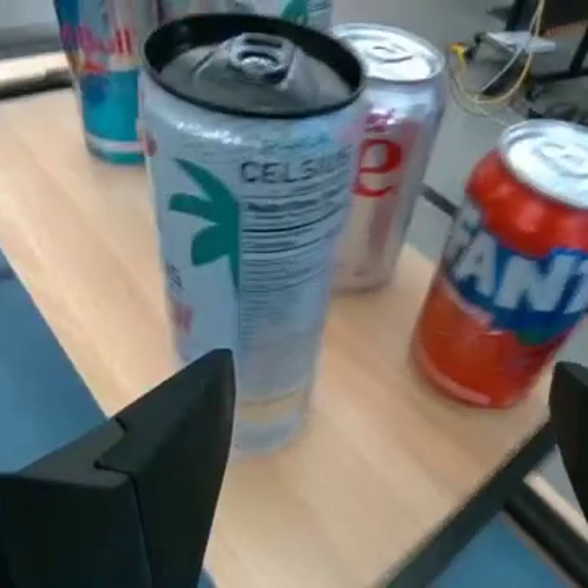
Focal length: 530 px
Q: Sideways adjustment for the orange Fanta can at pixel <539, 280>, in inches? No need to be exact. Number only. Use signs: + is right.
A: +2
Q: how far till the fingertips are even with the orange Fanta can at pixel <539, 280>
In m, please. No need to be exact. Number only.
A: 0.08
